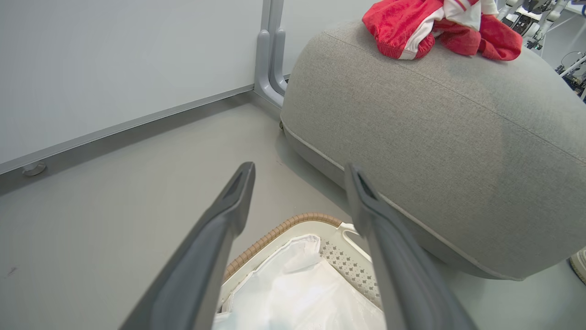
Prompt: The spot at (x=198, y=37) vs the spot at (x=365, y=103), which is nearer the lens? Answer in a sentence.
Response: The spot at (x=365, y=103) is nearer.

Prompt: Which sits closer to the camera, the spot at (x=491, y=147) or the spot at (x=331, y=148), in this frame? Answer in a sentence.
Response: The spot at (x=491, y=147) is closer.

Prompt: Tell me the distance from the camera to the spot at (x=503, y=177). Tell me briefly.
Response: 27.8 cm or so.

Prompt: dist the spot at (x=520, y=257) to the spot at (x=503, y=177)? Answer in a sentence.
Response: I'd say 12.7 cm.

Prompt: What depth does the camera see the spot at (x=520, y=257) at? Tell me briefly.
Response: Depth: 29.8 cm.

